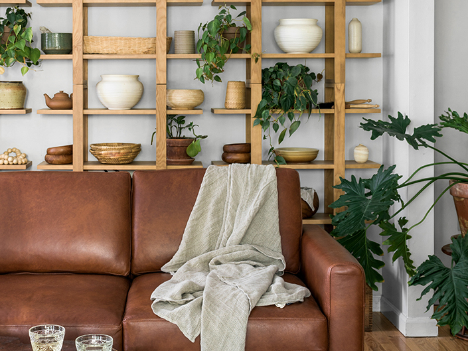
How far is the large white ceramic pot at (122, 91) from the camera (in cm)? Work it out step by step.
Opposite edges: (96, 91), (143, 91)
True size ≈ 27.8 cm
Size in pixels = 143 − 96 = 47 px
Focal length ≈ 670 px
Depth = focal length × true size / size in pixels = 670 × 27.8 / 47 = 396.3 cm
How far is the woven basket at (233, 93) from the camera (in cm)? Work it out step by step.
Opposite edges: (235, 81), (235, 108)
True size ≈ 16.5 cm
Size in pixels = 108 − 81 = 27 px
Depth = focal length × true size / size in pixels = 670 × 16.5 / 27 = 409.4 cm
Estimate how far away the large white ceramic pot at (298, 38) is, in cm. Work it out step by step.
Opposite edges: (274, 35), (322, 35)
True size ≈ 28.9 cm
Size in pixels = 322 − 274 = 48 px
Depth = focal length × true size / size in pixels = 670 × 28.9 / 48 = 403.4 cm
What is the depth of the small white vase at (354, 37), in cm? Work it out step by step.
Opposite edges: (355, 17), (354, 53)
True size ≈ 21.5 cm
Size in pixels = √((355 − 354)² + (53 − 17)²) = 36 px
Depth = focal length × true size / size in pixels = 670 × 21.5 / 36 = 400.1 cm
